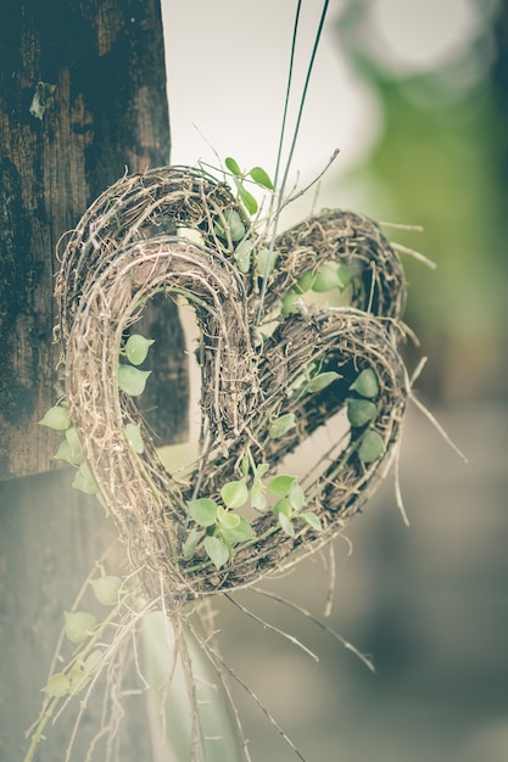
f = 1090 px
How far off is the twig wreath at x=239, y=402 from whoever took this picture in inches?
The distance between the camera and the twig wreath at x=239, y=402 comes out to 22.6 inches.

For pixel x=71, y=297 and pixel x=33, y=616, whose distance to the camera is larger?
Of pixel x=71, y=297 and pixel x=33, y=616, the one with the larger depth is pixel x=33, y=616.

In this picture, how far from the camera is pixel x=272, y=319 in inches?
The distance between the camera and pixel x=272, y=319 comes out to 24.3 inches.

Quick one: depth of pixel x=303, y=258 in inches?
Seen from the camera, pixel x=303, y=258 lies at a depth of 24.4 inches.

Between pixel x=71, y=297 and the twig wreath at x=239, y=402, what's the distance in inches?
The actual distance between pixel x=71, y=297 and the twig wreath at x=239, y=402 is close to 4.1 inches.

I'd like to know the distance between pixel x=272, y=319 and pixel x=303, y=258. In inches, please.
A string stretched from pixel x=272, y=319 to pixel x=303, y=258 would measure 1.5 inches.

